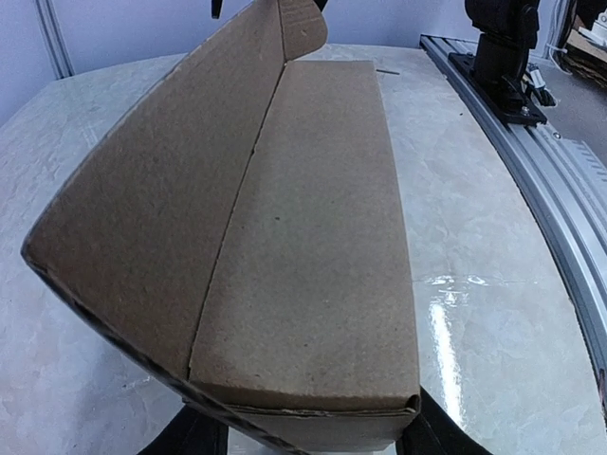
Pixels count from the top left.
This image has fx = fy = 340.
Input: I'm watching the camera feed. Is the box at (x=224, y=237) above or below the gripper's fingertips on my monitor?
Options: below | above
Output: above
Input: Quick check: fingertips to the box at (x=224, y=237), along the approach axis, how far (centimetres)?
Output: 3 cm.
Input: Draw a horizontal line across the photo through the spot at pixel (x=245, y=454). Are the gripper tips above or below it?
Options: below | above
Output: above
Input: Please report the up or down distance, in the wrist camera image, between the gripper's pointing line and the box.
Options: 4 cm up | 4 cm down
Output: 4 cm up
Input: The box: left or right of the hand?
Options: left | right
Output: left
